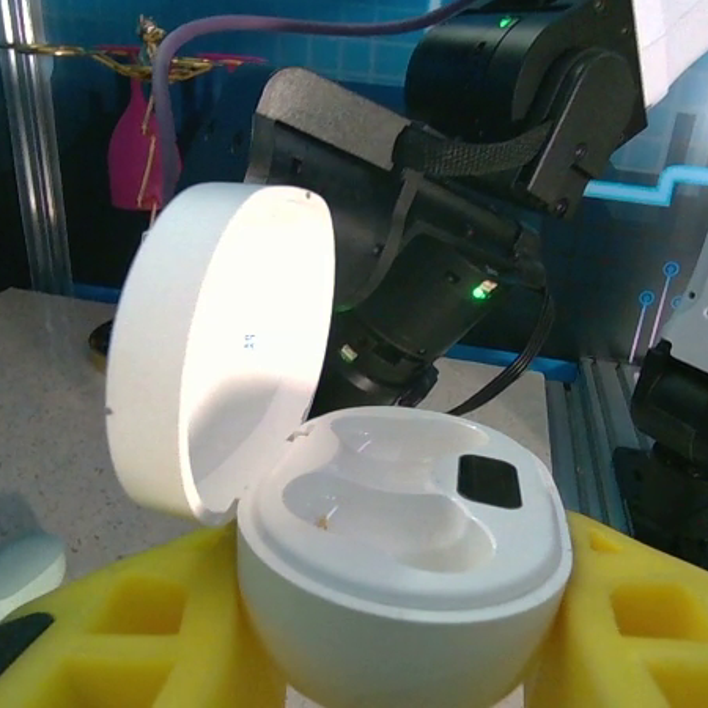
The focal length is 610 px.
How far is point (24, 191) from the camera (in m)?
0.796
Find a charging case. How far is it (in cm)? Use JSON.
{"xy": [406, 554], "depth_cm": 6.3}
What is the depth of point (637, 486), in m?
0.500
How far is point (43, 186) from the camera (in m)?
0.804
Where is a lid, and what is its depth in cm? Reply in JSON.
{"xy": [225, 306], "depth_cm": 7.9}
